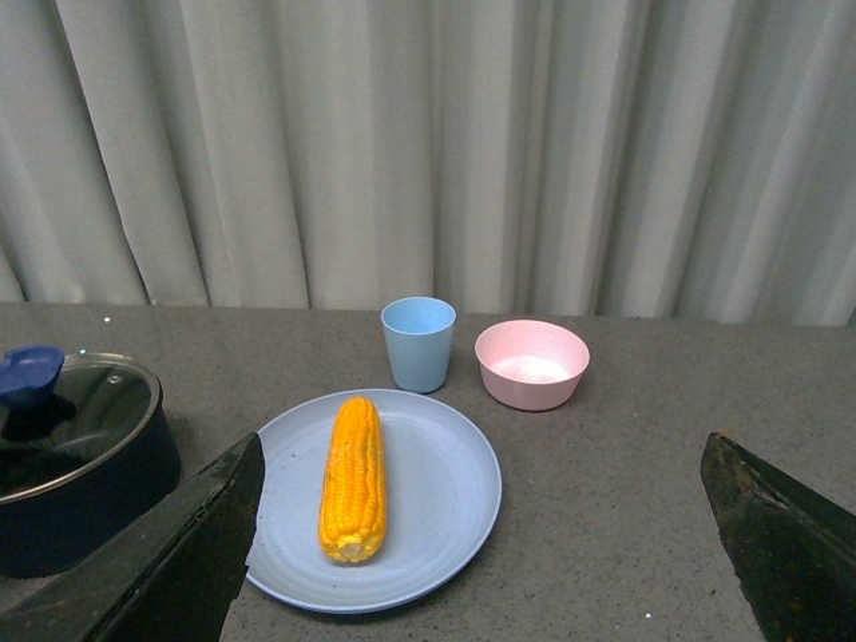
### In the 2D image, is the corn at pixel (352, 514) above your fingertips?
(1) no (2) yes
1

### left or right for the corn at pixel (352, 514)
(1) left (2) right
1

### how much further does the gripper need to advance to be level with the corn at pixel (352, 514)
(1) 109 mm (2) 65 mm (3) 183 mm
3

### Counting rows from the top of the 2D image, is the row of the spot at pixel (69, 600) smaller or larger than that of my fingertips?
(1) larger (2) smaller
1

